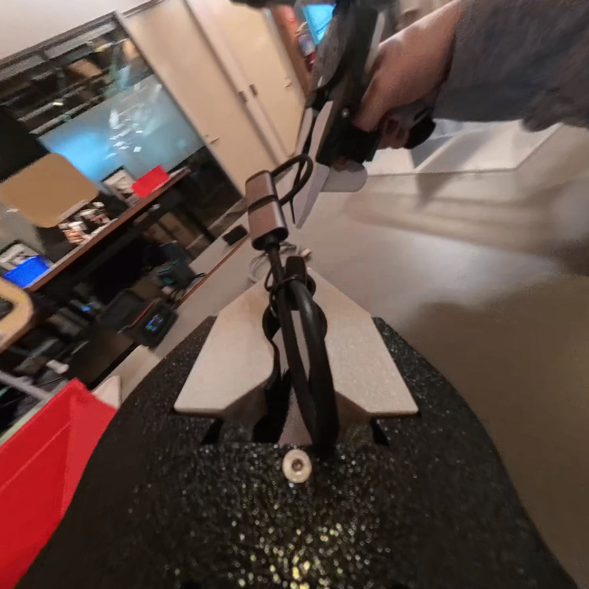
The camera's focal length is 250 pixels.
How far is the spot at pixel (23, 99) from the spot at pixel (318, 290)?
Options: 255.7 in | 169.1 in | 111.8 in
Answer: 169.1 in
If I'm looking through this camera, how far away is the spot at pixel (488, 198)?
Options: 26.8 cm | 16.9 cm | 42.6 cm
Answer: 26.8 cm
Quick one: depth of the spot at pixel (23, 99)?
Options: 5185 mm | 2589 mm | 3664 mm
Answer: 2589 mm
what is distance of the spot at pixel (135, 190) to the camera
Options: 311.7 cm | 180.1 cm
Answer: 180.1 cm
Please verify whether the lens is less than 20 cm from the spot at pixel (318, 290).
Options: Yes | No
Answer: Yes
